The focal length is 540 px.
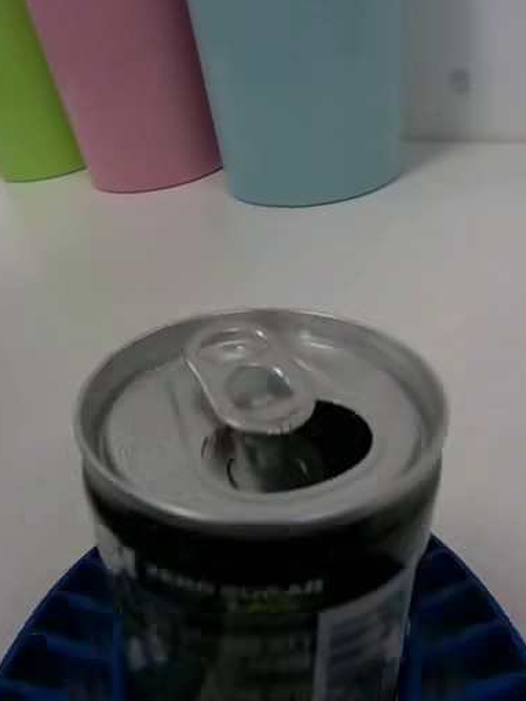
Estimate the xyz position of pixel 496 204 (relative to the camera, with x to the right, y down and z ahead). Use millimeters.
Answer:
(158, -99, 365)

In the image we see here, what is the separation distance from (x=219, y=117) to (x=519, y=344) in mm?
289

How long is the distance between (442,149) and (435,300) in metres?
0.25

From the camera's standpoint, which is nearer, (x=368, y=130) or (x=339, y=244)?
(x=339, y=244)

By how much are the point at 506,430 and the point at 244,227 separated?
0.824ft

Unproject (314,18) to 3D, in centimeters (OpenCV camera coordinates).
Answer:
(3.3, -21.2, 34.3)

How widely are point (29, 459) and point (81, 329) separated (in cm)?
10.1

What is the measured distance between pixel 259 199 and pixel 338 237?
0.10 metres

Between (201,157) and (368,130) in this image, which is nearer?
(368,130)

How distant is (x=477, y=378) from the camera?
229 mm

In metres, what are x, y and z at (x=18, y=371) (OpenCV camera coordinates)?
(-0.129, 0.011, 0.285)

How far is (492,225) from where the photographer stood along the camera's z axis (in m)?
0.34

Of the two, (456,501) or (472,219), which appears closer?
(456,501)

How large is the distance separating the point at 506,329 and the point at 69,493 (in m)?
0.20

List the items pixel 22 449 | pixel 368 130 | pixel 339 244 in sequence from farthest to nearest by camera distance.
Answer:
pixel 368 130 > pixel 339 244 > pixel 22 449

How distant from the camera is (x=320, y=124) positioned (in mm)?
381

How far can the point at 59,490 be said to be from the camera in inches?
8.29

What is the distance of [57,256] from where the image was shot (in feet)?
1.33

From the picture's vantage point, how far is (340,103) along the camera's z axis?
37.5 centimetres

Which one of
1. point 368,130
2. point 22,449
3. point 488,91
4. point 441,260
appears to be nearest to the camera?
point 22,449

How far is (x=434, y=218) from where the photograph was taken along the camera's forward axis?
362 mm

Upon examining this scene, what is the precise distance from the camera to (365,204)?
399 mm

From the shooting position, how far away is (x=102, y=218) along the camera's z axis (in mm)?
459
